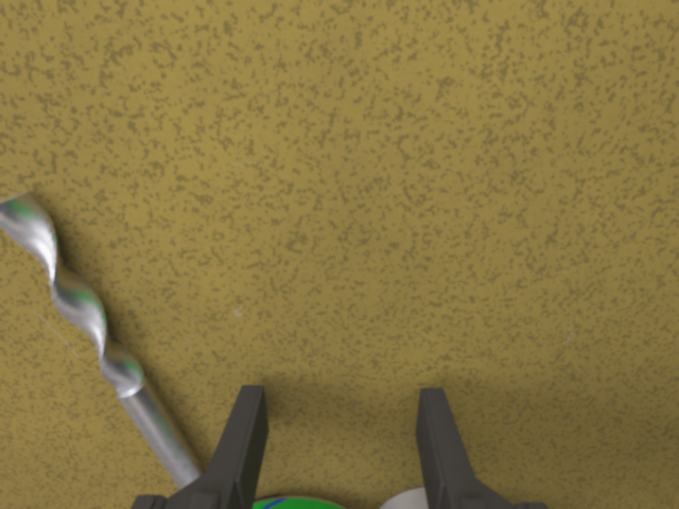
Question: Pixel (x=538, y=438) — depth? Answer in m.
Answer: approx. 0.164 m

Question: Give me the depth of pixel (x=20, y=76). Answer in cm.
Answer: approx. 9.8 cm

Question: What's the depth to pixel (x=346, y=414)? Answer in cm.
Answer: approx. 15.5 cm

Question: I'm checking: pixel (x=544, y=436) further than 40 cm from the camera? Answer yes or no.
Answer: no

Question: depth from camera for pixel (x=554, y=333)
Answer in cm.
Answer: approx. 13.9 cm

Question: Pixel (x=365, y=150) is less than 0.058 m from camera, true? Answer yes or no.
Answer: no

